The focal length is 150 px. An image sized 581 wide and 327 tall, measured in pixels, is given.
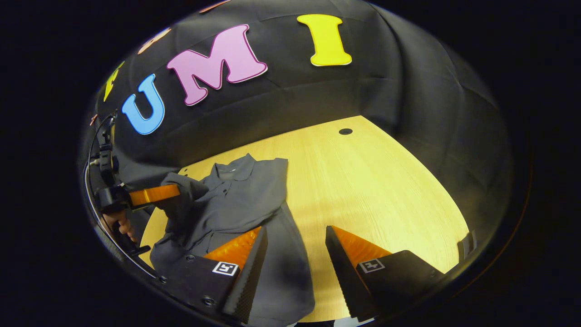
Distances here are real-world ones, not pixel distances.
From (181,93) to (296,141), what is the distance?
20.94 inches

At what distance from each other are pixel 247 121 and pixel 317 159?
354 mm

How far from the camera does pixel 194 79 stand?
13.77 inches

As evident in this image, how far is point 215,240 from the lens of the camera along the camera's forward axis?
268mm

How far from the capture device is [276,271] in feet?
0.627

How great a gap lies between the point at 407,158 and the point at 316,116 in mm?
415

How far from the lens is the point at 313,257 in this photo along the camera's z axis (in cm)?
20.6

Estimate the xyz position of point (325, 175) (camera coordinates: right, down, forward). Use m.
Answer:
(0.087, 0.022, 0.363)

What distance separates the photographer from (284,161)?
0.448 metres

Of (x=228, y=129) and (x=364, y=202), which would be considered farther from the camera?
(x=228, y=129)

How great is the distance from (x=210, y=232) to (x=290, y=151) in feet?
1.285

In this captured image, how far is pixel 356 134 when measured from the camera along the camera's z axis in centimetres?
46.7

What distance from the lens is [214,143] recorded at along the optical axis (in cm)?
62.8

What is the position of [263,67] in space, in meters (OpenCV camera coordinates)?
(-0.094, -0.386, 0.381)

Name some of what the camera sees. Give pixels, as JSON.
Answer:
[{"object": "lifted sleeve", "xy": [184, 193]}]

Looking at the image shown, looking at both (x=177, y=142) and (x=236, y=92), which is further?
(x=177, y=142)

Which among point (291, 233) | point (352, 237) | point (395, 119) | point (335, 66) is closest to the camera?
point (352, 237)

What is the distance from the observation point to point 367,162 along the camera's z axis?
346 mm
